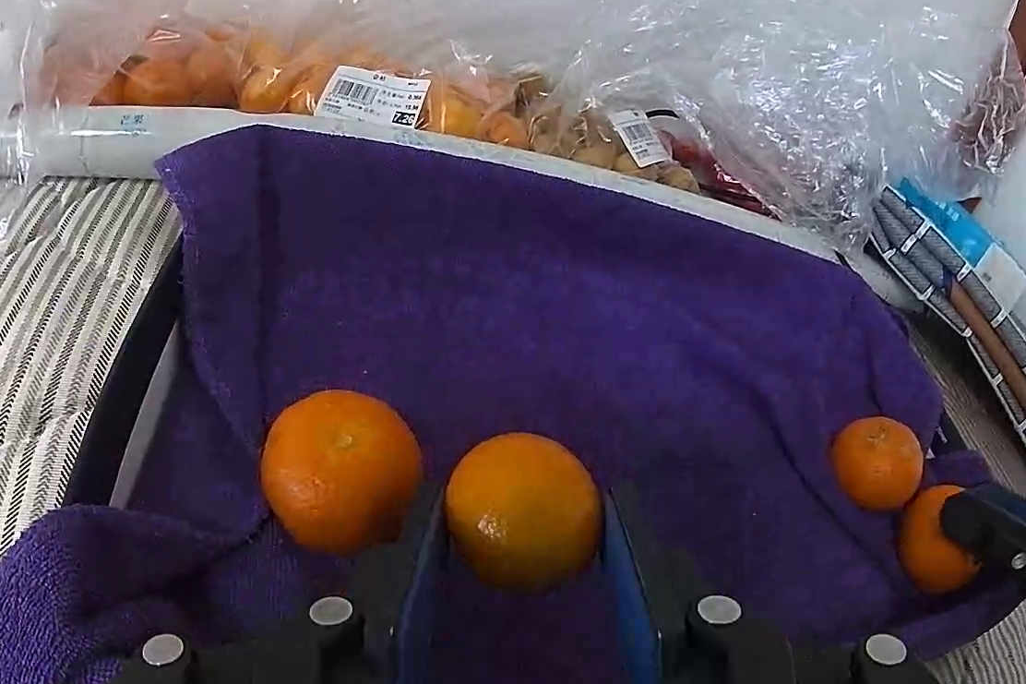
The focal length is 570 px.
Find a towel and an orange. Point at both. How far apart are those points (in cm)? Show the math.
Towel: pixel (532, 318), depth ~ 21.7 cm
Orange: pixel (523, 511), depth ~ 10.6 cm
Offset across the image ~ 4.4 cm
Depth offset = 21.7 - 10.6 = 11.1 cm
Total distance = sqrt(offset across the image**2 + depth offset**2) = sqrt(4.4**2 + 11.1**2) = 11.9 cm
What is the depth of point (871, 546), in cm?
18.3
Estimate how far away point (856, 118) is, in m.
0.29
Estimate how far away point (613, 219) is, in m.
0.25
